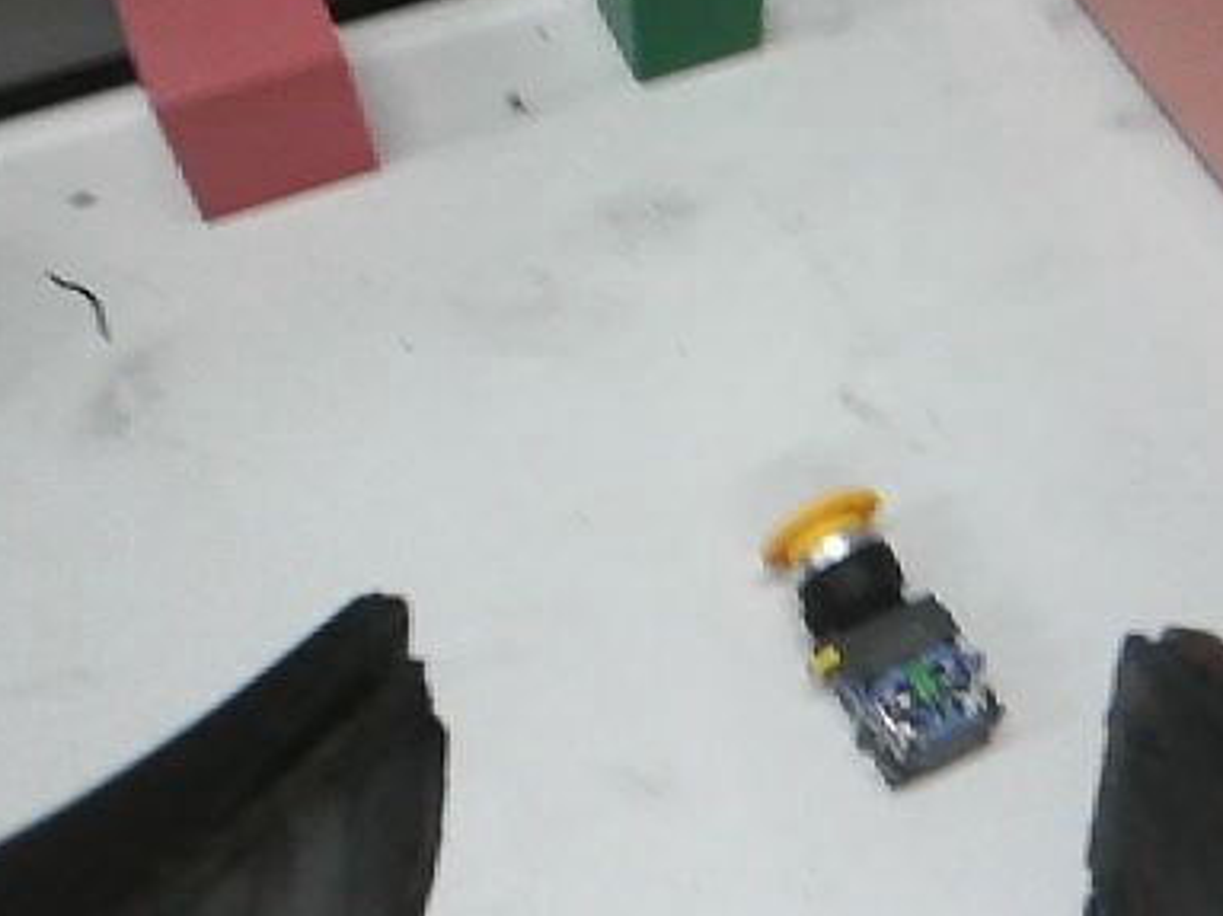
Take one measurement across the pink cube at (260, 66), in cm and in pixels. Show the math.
Real span ≈ 5.6 cm
Opposite edges: (153, 101), (339, 42)
Apparent span = √((339 - 153)² + (101 - 42)²) = 195 px
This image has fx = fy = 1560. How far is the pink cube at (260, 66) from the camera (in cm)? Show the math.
Depth = focal length × real span / apparent span = 1560 × 5.6 / 195 = 44.8 cm
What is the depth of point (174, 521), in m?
0.46
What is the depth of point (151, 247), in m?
0.51
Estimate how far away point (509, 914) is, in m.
0.40
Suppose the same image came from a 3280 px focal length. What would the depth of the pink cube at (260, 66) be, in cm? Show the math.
Depth = focal length × real span / apparent span = 3280 × 5.6 / 195 = 94.2 cm
